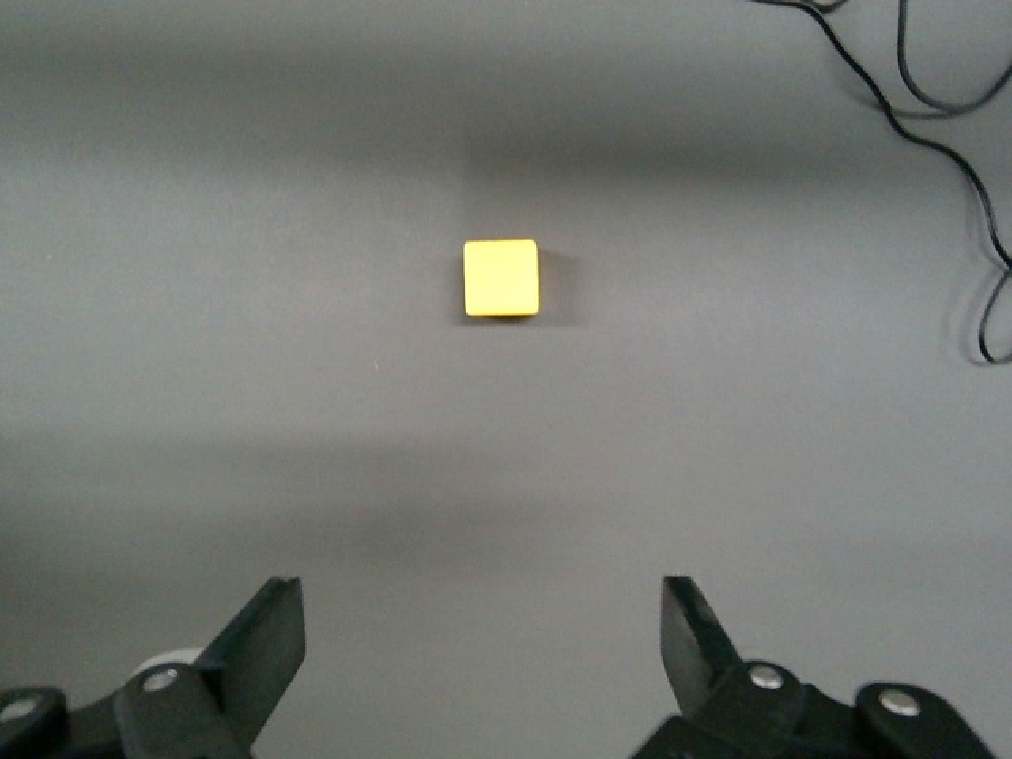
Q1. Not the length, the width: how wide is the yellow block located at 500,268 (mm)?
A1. Something like 50 millimetres.

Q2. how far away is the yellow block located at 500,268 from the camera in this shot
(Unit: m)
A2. 0.423 metres, roughly.

